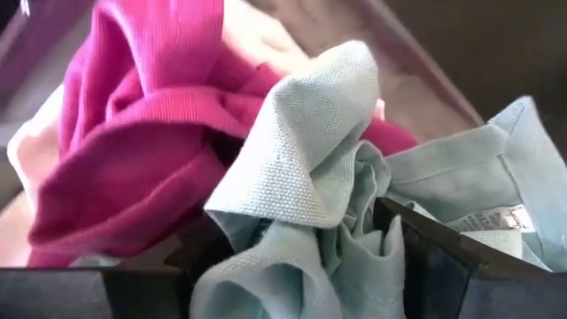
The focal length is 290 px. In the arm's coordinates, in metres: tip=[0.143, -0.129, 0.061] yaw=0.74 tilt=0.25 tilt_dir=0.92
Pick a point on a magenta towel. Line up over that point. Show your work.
Magenta towel: at (166, 92)
Where the gripper would land: (312, 212)
Error right in the picture ≈ -0.047 m
Error up in the picture ≈ 0.045 m
Picture right, in the arm's axes = (cos(yaw), sin(yaw)) = (cos(0.74), sin(0.74)) = (0.738, 0.674)
Picture up, in the arm's axes = (-sin(yaw), cos(yaw)) = (-0.674, 0.738)
Move = error right × picture right + error up × picture up = -0.047 × (0.738, 0.674) + 0.045 × (-0.674, 0.738) = (-0.065, 0.002) m
Goal = tip + move = (0.143, -0.129) + (-0.065, 0.002) = (0.078, -0.127) m
Length of the move = √((-0.065)² + 0.002²) = 0.065 m
Lined up already (within 0.02 m)? 0.065 ≥ 0.02, so no
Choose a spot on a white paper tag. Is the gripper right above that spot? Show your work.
White paper tag: at (502, 217)
Where the gripper would land: (312, 212)
Error right in the picture ≈ 0.068 m
Error up in the picture ≈ -0.001 m
Picture right, in the arm's axes = (cos(yaw), sin(yaw)) = (cos(0.74), sin(0.74)) = (0.738, 0.674)
Picture up, in the arm's axes = (-sin(yaw), cos(yaw)) = (-0.674, 0.738)
Move = error right × picture right + error up × picture up = 0.068 × (0.738, 0.674) + (-0.001) × (-0.674, 0.738) = (0.051, 0.045) m
Goal = tip + move = (0.143, -0.129) + (0.051, 0.045) = (0.194, -0.084) m
Length of the move = √(0.051² + 0.045²) = 0.068 m
Lined up (within 0.02 m)? 0.068 ≥ 0.02, so no
